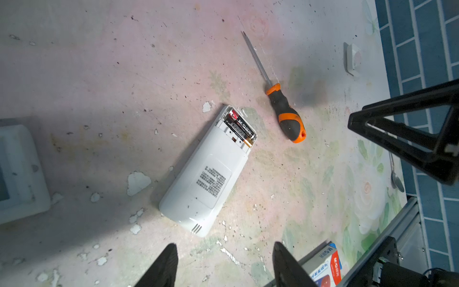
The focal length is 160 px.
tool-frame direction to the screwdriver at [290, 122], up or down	up
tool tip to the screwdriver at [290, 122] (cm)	17.5
